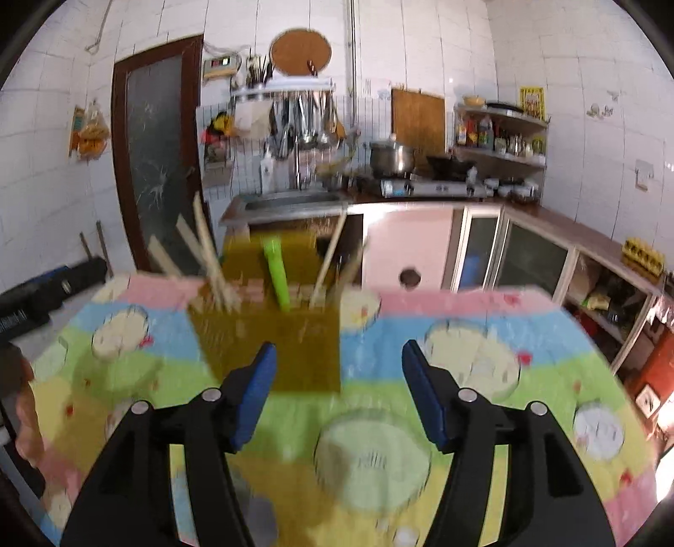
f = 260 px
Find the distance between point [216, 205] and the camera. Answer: 142.9 centimeters.
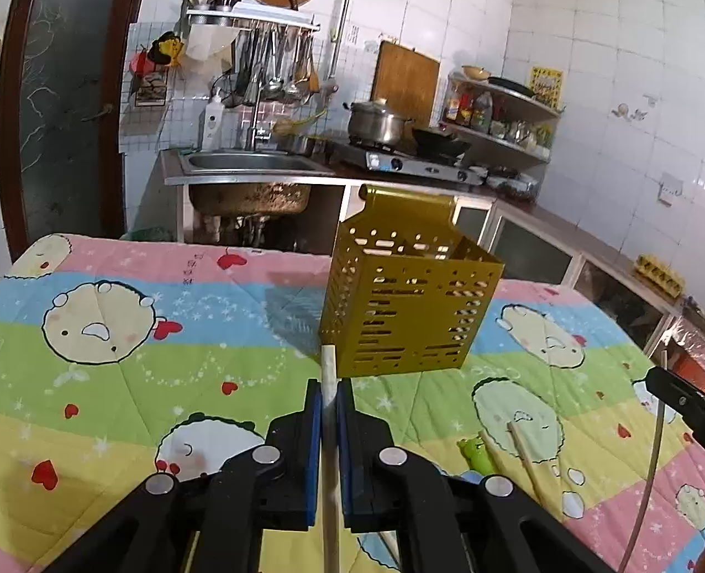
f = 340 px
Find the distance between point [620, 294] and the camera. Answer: 142.3 centimeters.
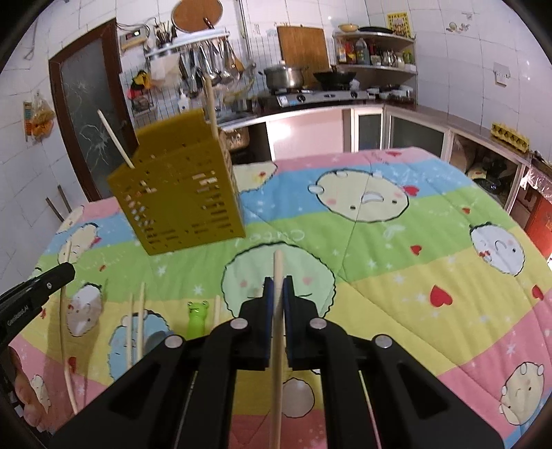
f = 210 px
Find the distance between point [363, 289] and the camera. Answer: 18.4 centimeters.
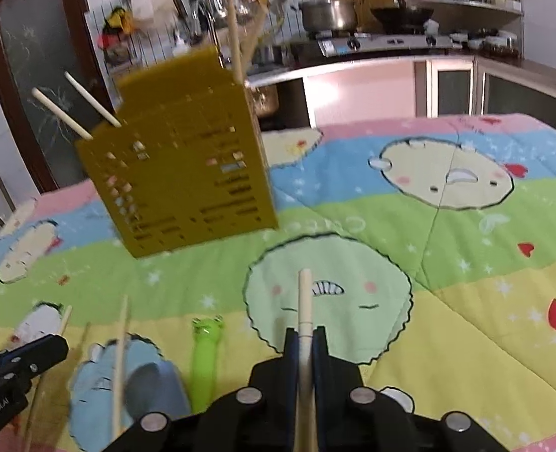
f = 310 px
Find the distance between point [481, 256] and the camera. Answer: 18.7 centimeters.
